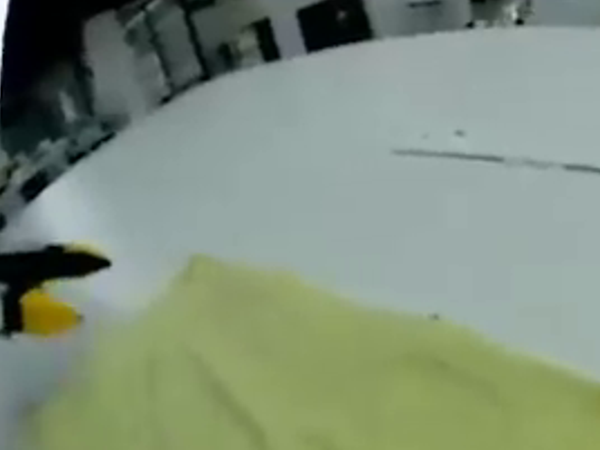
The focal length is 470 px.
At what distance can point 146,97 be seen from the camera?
5259 millimetres

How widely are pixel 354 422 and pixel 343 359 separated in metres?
0.040

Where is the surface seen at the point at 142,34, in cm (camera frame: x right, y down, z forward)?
(-204.7, -222.9, 510.6)

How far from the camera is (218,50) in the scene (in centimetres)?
526.0

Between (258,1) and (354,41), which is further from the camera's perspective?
(258,1)

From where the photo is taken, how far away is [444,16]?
242.7cm

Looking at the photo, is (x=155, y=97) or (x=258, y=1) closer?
(x=258, y=1)

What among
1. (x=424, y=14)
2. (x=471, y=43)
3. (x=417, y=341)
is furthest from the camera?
(x=424, y=14)

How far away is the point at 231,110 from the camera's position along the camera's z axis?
0.997 meters

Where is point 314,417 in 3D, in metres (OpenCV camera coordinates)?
(0.003, 0.085, 0.201)

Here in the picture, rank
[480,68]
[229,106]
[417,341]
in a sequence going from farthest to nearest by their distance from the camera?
[229,106] → [480,68] → [417,341]

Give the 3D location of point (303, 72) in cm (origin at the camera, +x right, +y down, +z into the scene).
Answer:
(-1.3, -34.9, 106.4)

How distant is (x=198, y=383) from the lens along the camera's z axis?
0.866 feet

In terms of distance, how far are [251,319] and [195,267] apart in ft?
0.389

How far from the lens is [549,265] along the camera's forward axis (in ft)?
0.759

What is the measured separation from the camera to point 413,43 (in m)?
0.948

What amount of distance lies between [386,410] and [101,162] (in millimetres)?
1351

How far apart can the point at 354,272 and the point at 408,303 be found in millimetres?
53

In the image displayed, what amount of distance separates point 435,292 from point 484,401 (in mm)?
91

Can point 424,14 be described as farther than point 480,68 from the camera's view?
Yes

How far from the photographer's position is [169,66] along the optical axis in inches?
210.44

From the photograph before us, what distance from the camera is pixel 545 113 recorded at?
1.342 feet

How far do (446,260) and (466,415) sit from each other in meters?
0.122
